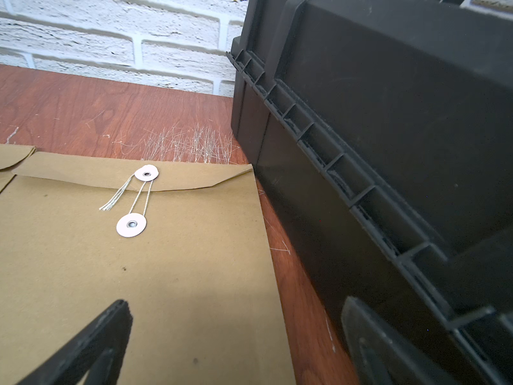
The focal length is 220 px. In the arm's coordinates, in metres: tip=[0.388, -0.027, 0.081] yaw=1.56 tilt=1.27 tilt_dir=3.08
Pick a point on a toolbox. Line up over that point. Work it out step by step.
Toolbox: pixel (408, 133)
Spot straight below the gripper: (223, 347)
Offset right in the picture: about 0.066 m
Offset up in the picture: about 0.055 m
Picture right, in the arm's axes = (cos(yaw), sin(yaw)) = (cos(1.56), sin(1.56)) = (0.011, 1.000)
Picture up, in the arm's axes = (-sin(yaw), cos(yaw)) = (-1.000, 0.011)
Move = offset right * picture right + offset up * picture up = 0.066 * (0.011, 1.000) + 0.055 * (-1.000, 0.011) = (-0.054, 0.067) m
New position = tip + move = (0.388, -0.027) + (-0.054, 0.067) = (0.334, 0.040) m
Distance to move = sqrt((-0.054)^2 + 0.067^2) = 0.086 m
Lined up to begin with (within 0.02 m)? 0.086 >= 0.02, so no
